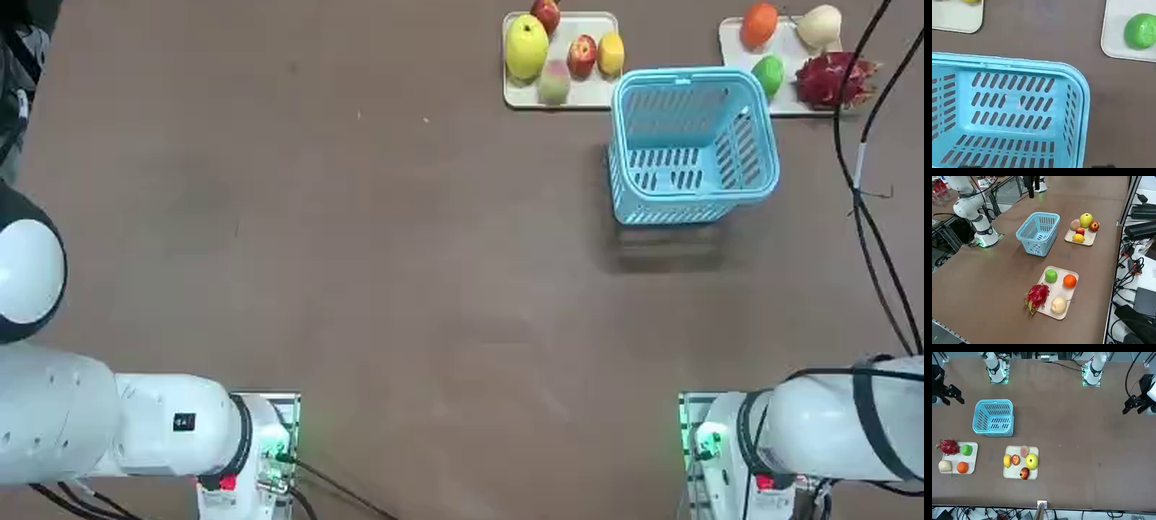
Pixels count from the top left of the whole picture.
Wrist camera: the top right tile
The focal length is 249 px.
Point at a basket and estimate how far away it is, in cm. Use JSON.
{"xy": [995, 122], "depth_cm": 61.2}
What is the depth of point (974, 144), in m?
0.56
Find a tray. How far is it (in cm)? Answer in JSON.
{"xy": [1119, 0], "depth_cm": 54.2}
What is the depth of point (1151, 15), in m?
0.49
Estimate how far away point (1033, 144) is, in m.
0.58
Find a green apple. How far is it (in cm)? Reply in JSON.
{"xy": [1142, 31], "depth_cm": 49.2}
